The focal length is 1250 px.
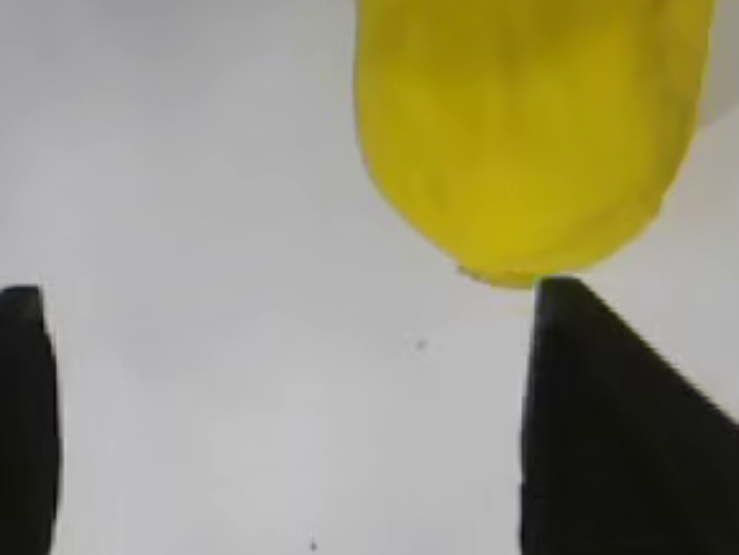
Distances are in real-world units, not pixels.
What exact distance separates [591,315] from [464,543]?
0.136m

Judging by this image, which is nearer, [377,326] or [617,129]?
[617,129]

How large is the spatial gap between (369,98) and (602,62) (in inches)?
1.27

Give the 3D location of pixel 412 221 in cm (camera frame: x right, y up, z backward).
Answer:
(0.6, 0.8, -18.2)

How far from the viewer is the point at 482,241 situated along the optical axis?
174 millimetres

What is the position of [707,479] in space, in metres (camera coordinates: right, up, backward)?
(0.022, -0.013, -0.088)

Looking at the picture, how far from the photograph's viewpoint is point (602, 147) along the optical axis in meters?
0.163

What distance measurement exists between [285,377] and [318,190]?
3.8cm

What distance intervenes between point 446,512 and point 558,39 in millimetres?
107

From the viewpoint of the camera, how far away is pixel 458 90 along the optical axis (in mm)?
164

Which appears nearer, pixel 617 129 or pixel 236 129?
pixel 617 129

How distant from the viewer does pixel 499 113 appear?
16.3 centimetres

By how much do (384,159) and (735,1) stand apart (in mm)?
62

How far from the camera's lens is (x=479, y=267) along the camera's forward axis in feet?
0.589

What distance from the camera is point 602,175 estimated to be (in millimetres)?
165

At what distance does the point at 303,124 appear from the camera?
0.732 ft

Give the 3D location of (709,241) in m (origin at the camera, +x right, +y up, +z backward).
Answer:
(0.054, 0.006, -0.206)

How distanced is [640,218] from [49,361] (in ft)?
0.290

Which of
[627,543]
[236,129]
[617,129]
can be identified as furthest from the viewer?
[236,129]

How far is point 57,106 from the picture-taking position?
240mm

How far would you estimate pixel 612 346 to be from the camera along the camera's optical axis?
0.105m

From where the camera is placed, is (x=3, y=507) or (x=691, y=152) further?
(x=691, y=152)

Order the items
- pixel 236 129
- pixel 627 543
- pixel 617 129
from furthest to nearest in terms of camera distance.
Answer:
pixel 236 129, pixel 617 129, pixel 627 543
